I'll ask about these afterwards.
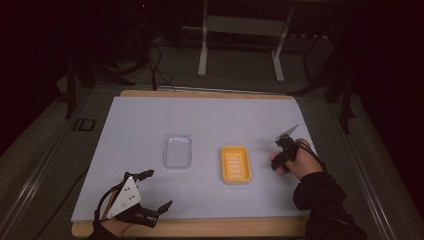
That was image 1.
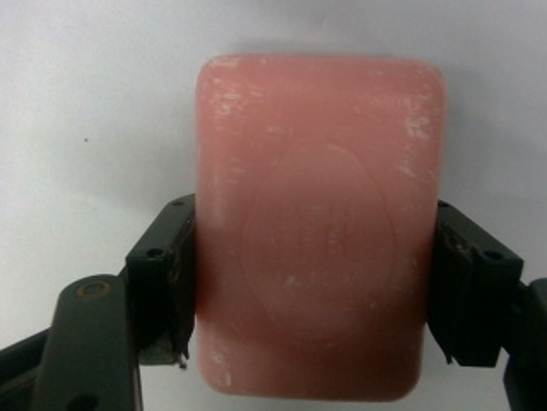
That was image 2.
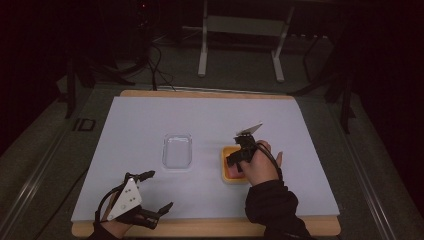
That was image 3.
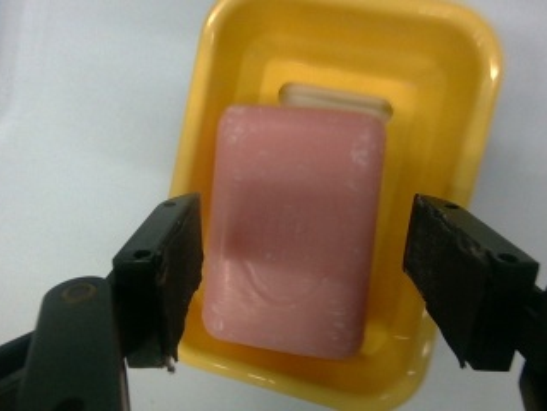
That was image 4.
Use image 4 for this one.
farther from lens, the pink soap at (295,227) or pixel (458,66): pixel (458,66)
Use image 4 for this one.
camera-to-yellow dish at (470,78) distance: 11.0 cm
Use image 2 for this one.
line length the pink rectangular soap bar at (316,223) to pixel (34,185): 8.8 cm
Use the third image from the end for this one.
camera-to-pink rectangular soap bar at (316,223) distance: 6.7 cm
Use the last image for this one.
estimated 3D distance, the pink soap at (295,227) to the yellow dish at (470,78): 7.0 cm
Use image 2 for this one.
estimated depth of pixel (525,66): 10.0 cm
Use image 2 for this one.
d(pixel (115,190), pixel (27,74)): 3.9 cm
